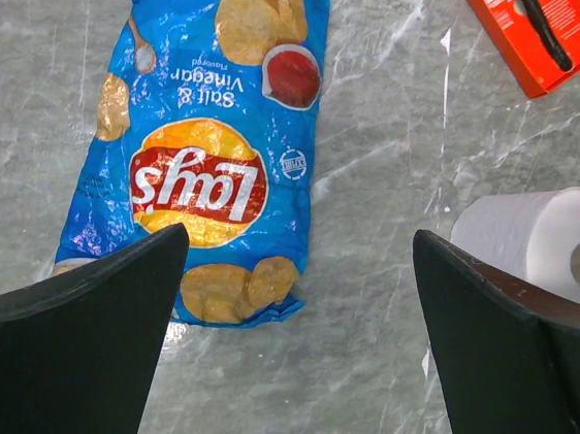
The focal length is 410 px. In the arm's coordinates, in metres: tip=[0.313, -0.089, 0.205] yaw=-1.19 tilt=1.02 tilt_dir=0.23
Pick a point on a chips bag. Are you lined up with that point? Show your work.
Chips bag: at (202, 145)
Spot straight below the gripper: (257, 236)
Gap right in the picture ~ -0.043 m
Gap up in the picture ~ 0.065 m
Picture right, in the arm's axes = (cos(yaw), sin(yaw)) = (cos(-1.19), sin(-1.19)) = (0.372, -0.928)
Picture up, in the arm's axes = (-sin(yaw), cos(yaw)) = (0.928, 0.372)
Move = gap right * picture right + gap up * picture up = -0.043 * (0.372, -0.928) + 0.065 * (0.928, 0.372) = (0.044, 0.064) m
Target = tip + move = (0.313, -0.089) + (0.044, 0.064) = (0.357, -0.025) m
Length of the move = sqrt(0.044**2 + 0.064**2) = 0.078 m
Lined up (within 0.02 m)? 0.078 >= 0.02, so no
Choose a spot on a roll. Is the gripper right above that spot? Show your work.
Roll: at (539, 237)
Spot straight below the gripper: (257, 236)
Gap right in the picture ~ 0.183 m
Gap up in the picture ~ 0.001 m
Picture right, in the arm's axes = (cos(yaw), sin(yaw)) = (cos(-1.19), sin(-1.19)) = (0.372, -0.928)
Picture up, in the arm's axes = (-sin(yaw), cos(yaw)) = (0.928, 0.372)
Move = gap right * picture right + gap up * picture up = 0.183 * (0.372, -0.928) + 0.001 * (0.928, 0.372) = (0.069, -0.169) m
Target = tip + move = (0.313, -0.089) + (0.069, -0.169) = (0.382, -0.258) m
Length of the move = sqrt(0.069**2 + (-0.169)**2) = 0.183 m
Lined up (within 0.02 m)? 0.183 >= 0.02, so no
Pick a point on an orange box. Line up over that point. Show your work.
Orange box: at (497, 5)
Spot straight below the gripper: (257, 236)
Gap right in the picture ~ 0.224 m
Gap up in the picture ~ 0.224 m
Picture right, in the arm's axes = (cos(yaw), sin(yaw)) = (cos(-1.19), sin(-1.19)) = (0.372, -0.928)
Picture up, in the arm's axes = (-sin(yaw), cos(yaw)) = (0.928, 0.372)
Move = gap right * picture right + gap up * picture up = 0.224 * (0.372, -0.928) + 0.224 * (0.928, 0.372) = (0.291, -0.125) m
Target = tip + move = (0.313, -0.089) + (0.291, -0.125) = (0.604, -0.214) m
Length of the move = sqrt(0.291**2 + (-0.125)**2) = 0.317 m
Lined up before the move (within 0.02 m)? 0.317 >= 0.02, so no
